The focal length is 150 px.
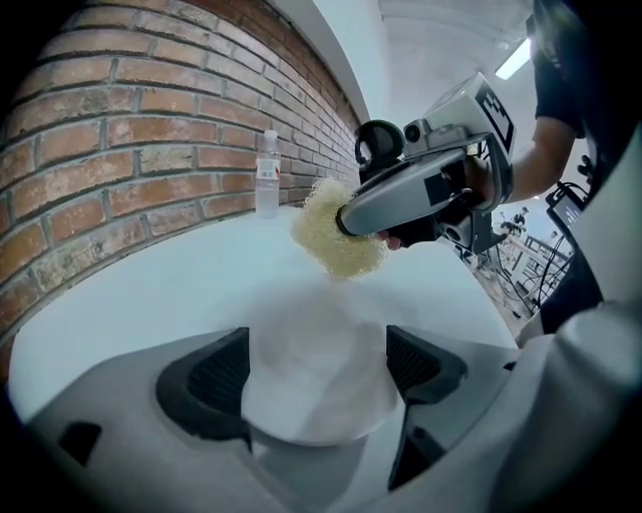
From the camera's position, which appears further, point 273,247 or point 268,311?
point 273,247

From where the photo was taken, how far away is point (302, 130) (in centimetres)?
52.1

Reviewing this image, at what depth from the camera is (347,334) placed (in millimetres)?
125

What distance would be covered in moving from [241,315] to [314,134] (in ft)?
2.603

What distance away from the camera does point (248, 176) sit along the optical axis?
38.5 cm

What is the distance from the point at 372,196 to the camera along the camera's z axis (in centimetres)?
8.8

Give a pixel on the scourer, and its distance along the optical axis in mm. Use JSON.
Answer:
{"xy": [337, 236], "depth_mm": 111}

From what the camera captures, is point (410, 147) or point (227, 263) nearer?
point (410, 147)

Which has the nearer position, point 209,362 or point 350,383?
point 209,362

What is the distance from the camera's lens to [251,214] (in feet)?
1.388

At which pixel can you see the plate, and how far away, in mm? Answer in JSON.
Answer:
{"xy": [316, 396], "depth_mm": 78}

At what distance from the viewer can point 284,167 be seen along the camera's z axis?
0.512 metres

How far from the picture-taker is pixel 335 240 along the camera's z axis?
0.113 metres

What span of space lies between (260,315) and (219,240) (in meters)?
0.204

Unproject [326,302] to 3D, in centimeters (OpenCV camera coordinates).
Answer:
(0.5, 5.0, 15.8)

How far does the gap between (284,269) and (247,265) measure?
0.179 feet

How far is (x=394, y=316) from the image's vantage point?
146 mm

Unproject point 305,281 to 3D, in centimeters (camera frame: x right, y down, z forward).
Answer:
(-2.0, 3.2, 18.6)

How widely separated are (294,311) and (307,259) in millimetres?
104
